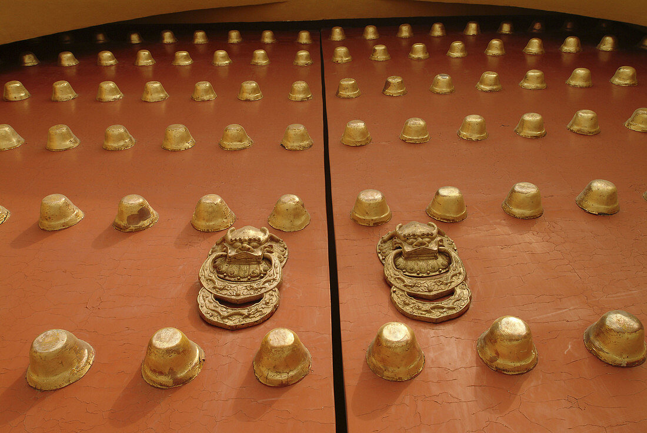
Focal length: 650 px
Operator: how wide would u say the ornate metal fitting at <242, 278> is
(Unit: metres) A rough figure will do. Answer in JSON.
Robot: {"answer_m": 0.2}
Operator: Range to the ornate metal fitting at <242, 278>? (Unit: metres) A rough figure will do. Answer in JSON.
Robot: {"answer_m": 1.7}
